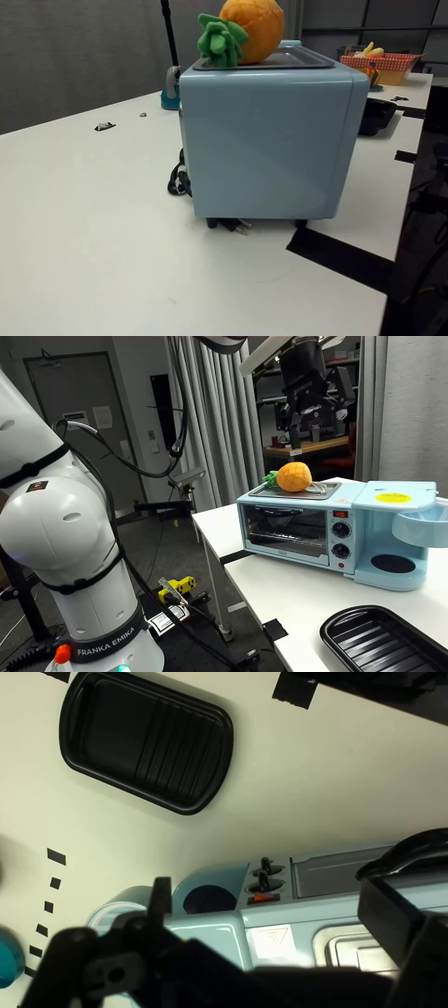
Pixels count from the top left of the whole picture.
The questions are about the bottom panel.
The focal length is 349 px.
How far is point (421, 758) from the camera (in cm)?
43.5
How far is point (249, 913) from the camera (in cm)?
27.5
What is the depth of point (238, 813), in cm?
50.6
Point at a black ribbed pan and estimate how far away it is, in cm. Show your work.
Pixel: (147, 738)
Endpoints: (61, 710), (227, 770)
Size in pixels = √((227 − 61)² + (770 − 710)²) = 177 px
Real size ≈ 25.7 cm
Depth = focal length × real size / size in pixels = 349 × 25.7 / 177 = 50.7 cm
